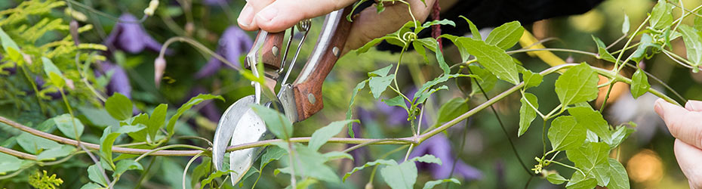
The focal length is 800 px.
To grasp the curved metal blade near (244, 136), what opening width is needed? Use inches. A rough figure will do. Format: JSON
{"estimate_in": 1}
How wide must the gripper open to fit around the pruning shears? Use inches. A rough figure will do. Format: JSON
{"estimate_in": 3}
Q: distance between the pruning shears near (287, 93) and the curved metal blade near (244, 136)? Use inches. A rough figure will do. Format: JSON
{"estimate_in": 3}
